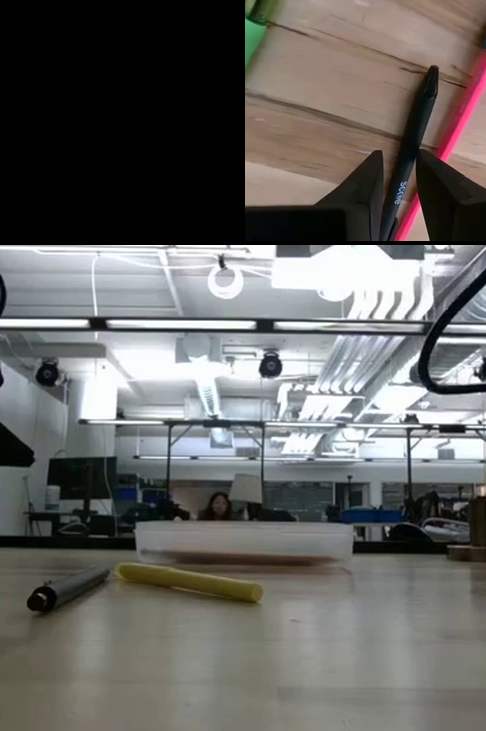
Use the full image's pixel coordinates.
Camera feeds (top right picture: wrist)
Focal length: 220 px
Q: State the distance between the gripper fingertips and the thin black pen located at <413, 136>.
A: approx 1.3 centimeters
